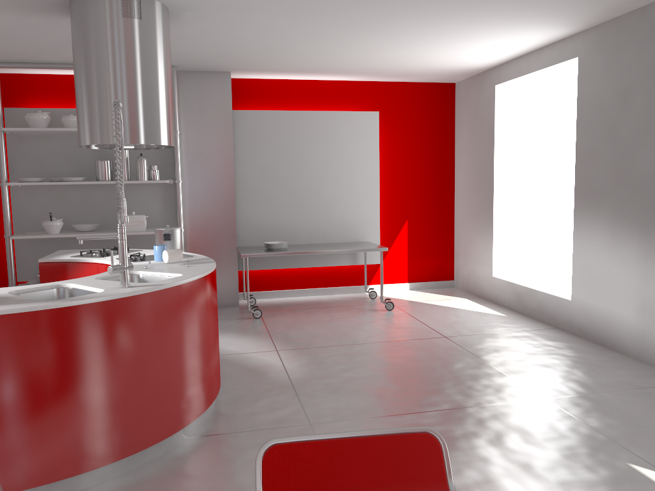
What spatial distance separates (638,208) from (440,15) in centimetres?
206

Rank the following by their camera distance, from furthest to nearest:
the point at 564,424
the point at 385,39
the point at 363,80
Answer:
the point at 363,80 → the point at 385,39 → the point at 564,424

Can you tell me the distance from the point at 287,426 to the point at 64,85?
15.8ft

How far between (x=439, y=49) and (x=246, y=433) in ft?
12.8

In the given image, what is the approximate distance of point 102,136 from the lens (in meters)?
3.69

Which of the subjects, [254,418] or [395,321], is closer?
[254,418]

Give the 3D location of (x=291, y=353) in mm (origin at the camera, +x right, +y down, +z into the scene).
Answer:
(-295, 879, 4627)

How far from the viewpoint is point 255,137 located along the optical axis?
636 cm

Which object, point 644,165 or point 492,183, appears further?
point 492,183

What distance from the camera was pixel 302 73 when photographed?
636 cm

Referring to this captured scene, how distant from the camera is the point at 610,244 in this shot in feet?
14.8

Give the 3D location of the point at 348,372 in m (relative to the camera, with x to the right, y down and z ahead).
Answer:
(0.16, 0.92, 4.13)

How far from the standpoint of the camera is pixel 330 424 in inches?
127

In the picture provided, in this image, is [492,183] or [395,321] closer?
[395,321]

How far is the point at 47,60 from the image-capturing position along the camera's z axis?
5.46 metres

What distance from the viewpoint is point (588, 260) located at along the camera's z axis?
188 inches

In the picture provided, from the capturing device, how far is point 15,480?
94.2 inches

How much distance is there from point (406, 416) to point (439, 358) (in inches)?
45.3

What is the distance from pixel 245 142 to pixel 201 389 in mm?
3727

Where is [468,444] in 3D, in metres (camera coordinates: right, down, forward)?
(0.74, 1.04, 2.97)

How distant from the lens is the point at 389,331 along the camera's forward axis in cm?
525

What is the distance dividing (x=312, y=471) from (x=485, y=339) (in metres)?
4.05

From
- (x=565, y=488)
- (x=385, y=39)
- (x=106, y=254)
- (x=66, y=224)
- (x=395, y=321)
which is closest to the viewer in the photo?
(x=565, y=488)
